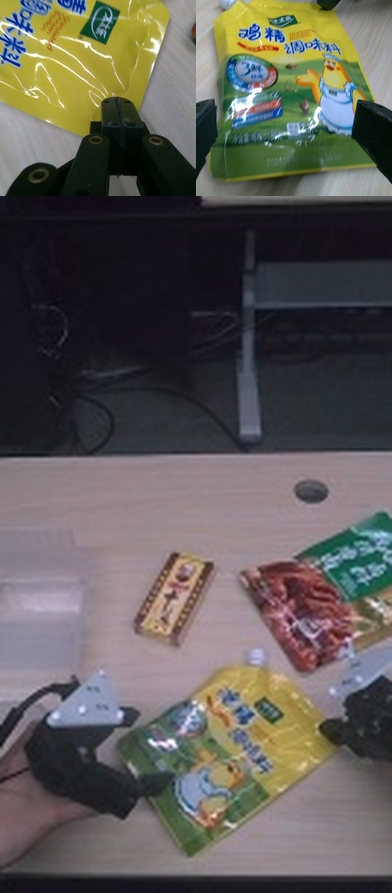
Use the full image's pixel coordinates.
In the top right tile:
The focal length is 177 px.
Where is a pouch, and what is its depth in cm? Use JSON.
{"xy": [288, 94], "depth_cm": 13.3}
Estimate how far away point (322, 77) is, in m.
0.143
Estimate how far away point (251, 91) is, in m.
0.133
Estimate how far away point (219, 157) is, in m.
0.117
